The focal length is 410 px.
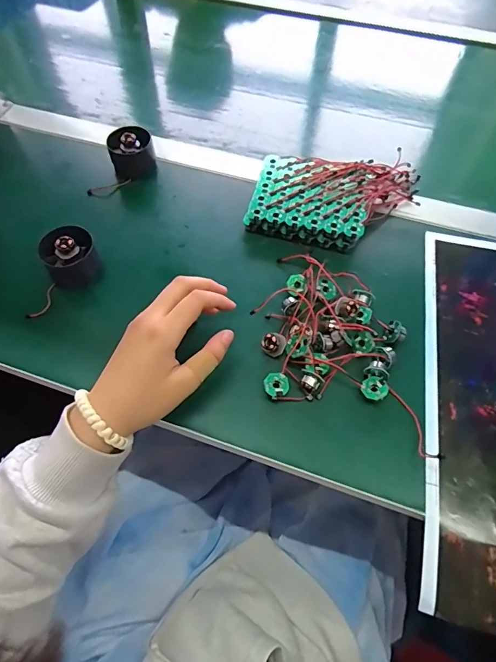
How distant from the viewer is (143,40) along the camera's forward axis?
838 mm

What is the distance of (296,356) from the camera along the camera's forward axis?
14.12 inches

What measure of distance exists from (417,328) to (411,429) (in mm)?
99

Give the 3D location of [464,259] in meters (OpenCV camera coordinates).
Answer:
(0.227, -0.075, 0.439)

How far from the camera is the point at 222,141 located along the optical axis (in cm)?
53.2

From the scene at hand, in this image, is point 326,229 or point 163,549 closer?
point 326,229

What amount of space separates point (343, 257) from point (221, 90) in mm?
965

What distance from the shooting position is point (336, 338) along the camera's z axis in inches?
14.46

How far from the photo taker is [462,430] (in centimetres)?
34.4

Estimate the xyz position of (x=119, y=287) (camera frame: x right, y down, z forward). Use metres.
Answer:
(-0.130, -0.045, 0.411)

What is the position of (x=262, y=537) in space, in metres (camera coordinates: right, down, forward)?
(0.018, 0.260, 0.531)

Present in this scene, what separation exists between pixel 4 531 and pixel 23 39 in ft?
3.814

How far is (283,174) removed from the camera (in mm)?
456

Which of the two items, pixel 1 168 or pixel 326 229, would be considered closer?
pixel 326 229

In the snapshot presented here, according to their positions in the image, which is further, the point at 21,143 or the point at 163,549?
the point at 21,143

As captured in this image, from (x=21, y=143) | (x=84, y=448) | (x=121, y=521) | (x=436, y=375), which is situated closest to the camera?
(x=84, y=448)

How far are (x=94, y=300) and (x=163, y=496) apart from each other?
255 millimetres

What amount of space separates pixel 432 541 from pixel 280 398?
0.487 feet

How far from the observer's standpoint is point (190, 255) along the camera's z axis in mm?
436

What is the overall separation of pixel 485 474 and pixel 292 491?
287mm

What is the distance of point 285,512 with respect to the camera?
1.791 ft

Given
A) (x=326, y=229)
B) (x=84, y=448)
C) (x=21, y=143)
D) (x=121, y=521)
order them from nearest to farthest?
(x=84, y=448)
(x=326, y=229)
(x=121, y=521)
(x=21, y=143)

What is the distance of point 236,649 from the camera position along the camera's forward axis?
37.3cm
